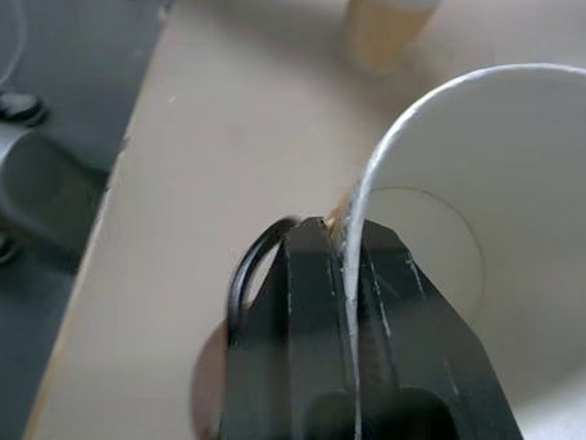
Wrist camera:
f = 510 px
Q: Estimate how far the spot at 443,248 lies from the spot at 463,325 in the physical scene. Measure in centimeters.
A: 8.1
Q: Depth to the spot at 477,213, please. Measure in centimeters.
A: 13.7
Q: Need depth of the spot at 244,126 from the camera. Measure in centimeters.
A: 34.3
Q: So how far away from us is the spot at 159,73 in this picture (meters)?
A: 0.349
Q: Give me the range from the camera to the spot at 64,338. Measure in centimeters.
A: 26.1
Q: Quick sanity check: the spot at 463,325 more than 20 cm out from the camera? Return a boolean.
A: False
